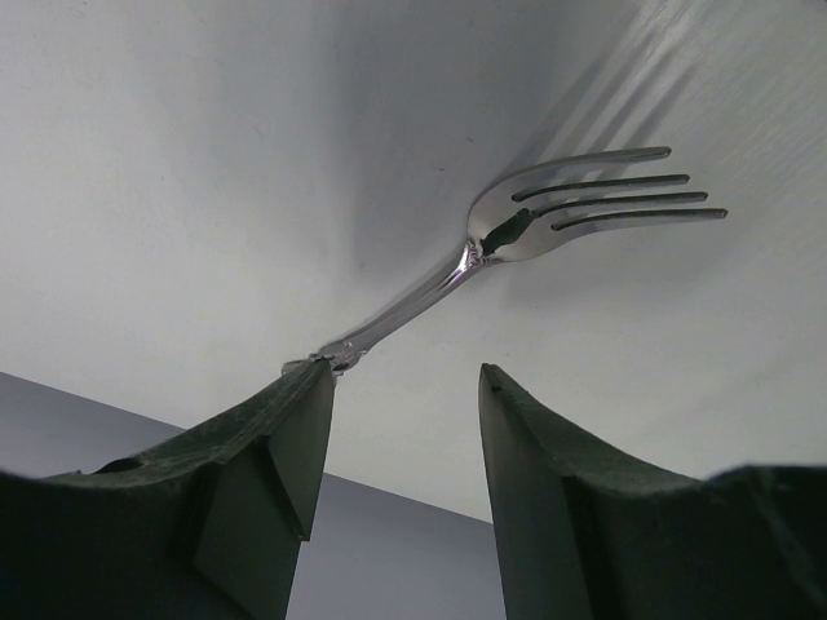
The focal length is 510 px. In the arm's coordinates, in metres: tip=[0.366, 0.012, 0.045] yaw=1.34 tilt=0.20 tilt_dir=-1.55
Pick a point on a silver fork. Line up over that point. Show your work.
Silver fork: at (523, 216)
Spot straight below the gripper: (425, 286)
Offset right in the picture: about 0.027 m
Offset up in the picture: about 0.037 m
Picture right, in the arm's axes = (cos(yaw), sin(yaw)) = (cos(1.34), sin(1.34)) = (0.229, 0.973)
Picture up, in the arm's axes = (-sin(yaw), cos(yaw)) = (-0.973, 0.229)
Move = offset right * picture right + offset up * picture up = 0.027 * (0.229, 0.973) + 0.037 * (-0.973, 0.229) = (-0.030, 0.035) m
New position = tip + move = (0.366, 0.012) + (-0.030, 0.035) = (0.336, 0.047) m
Length of the move = sqrt((-0.030)^2 + 0.035^2) = 0.046 m
Lined up already (within 0.02 m)? 0.046 >= 0.02, so no
